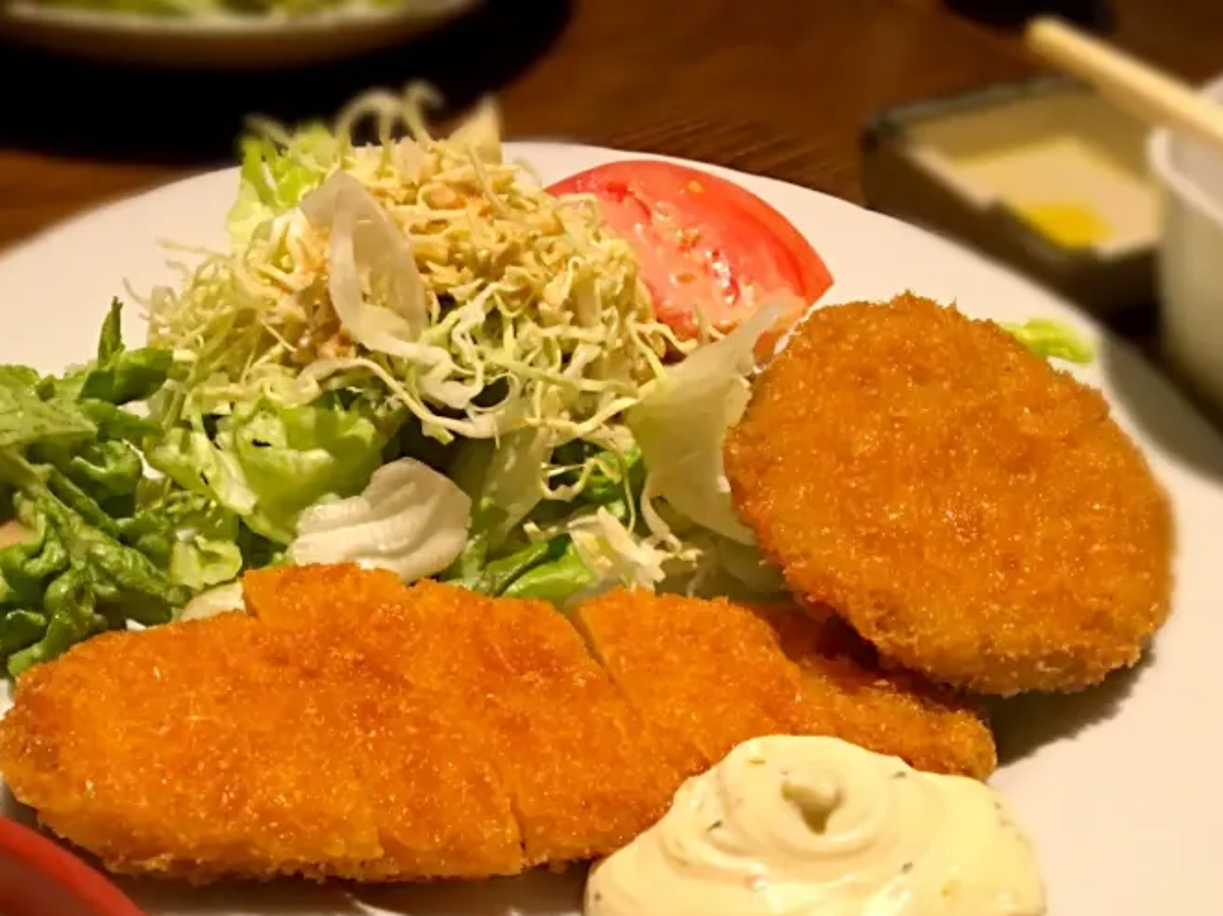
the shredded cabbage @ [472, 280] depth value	44.8 centimetres
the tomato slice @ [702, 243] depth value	46.6 centimetres
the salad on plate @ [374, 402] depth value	44.2 centimetres
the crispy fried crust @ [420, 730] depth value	37.3 centimetres
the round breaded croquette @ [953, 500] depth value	39.9 centimetres
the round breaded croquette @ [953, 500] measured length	7.8 centimetres
